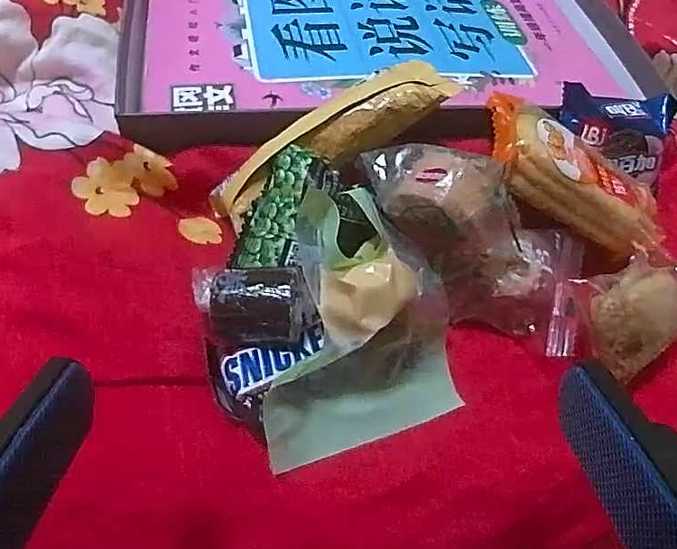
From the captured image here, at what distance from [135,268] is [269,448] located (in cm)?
8.4

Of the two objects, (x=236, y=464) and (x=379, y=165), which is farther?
(x=379, y=165)

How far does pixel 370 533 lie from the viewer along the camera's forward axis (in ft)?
0.569

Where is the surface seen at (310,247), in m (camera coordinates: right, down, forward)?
(-0.009, -0.009, 0.186)

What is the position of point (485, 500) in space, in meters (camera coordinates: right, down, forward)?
(0.052, 0.083, 0.185)

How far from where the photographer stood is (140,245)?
208 mm

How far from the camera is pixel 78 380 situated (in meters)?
0.101

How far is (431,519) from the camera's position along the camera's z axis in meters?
0.180

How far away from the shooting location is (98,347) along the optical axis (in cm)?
18.4

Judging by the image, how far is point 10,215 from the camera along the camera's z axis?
192mm

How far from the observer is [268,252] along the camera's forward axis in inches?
7.50

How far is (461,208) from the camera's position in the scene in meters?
0.187

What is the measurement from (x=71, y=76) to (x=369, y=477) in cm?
23.9

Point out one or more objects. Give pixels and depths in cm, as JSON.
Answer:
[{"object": "pale green pouch", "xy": [366, 398], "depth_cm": 19.8}, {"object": "pink book", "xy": [361, 19], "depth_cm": 30.6}, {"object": "yellow packet", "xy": [379, 118], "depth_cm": 20.3}, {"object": "dark wrapped square", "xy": [257, 303], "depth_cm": 18.2}, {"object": "green pea packet", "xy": [280, 217], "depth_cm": 19.3}]

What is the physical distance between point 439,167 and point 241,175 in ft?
0.240

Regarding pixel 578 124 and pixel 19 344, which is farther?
pixel 578 124

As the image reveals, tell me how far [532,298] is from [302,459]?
4.21 inches

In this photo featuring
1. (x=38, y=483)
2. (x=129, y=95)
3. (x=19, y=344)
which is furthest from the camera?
(x=129, y=95)
